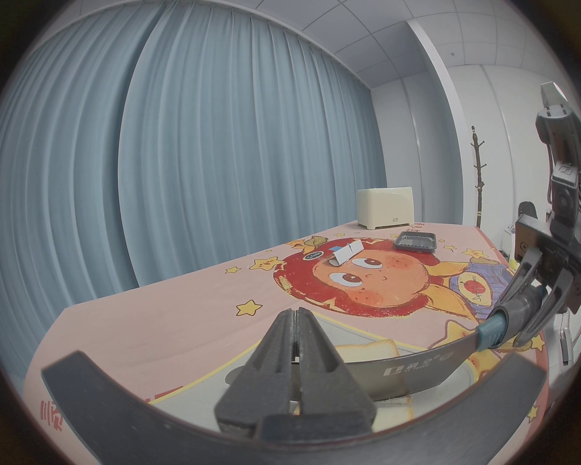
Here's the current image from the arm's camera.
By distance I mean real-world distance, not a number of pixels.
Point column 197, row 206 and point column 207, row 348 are 31.0 inches apart.
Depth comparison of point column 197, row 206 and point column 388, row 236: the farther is point column 197, row 206.
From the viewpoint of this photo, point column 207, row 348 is 5.1 inches away.
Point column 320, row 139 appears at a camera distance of 51.3 inches.
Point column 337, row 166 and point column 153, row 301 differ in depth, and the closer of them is point column 153, row 301.
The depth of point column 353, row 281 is 9.6 inches.
